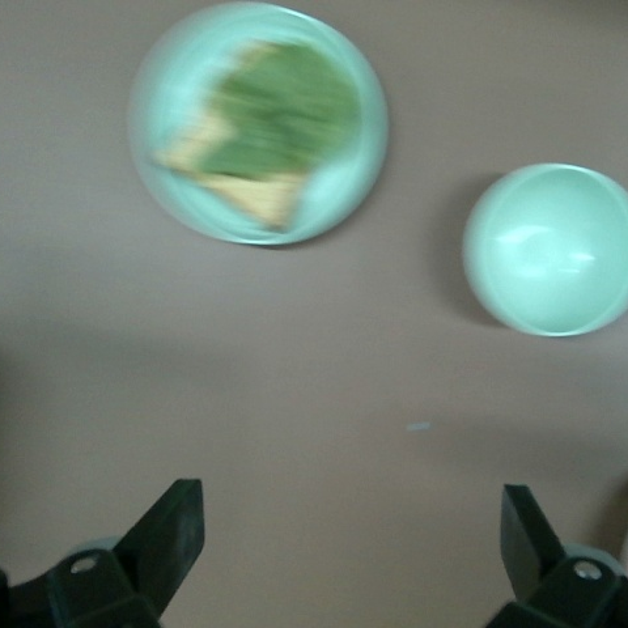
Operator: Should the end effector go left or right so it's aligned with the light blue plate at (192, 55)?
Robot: Left, that's it.
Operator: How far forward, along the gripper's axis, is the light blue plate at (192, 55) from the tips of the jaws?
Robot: 29.7cm more.
